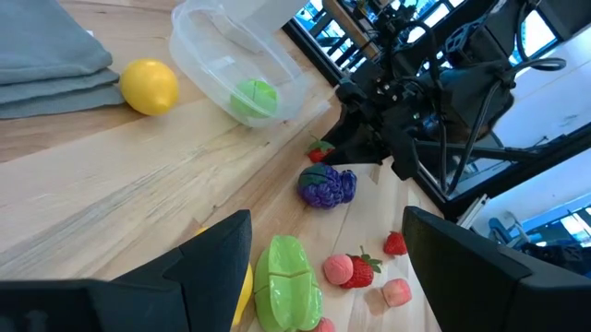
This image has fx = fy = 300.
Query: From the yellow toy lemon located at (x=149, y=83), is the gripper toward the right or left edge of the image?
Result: right
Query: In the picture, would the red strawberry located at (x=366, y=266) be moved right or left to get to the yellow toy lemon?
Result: left
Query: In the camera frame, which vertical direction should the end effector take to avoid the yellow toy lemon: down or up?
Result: down
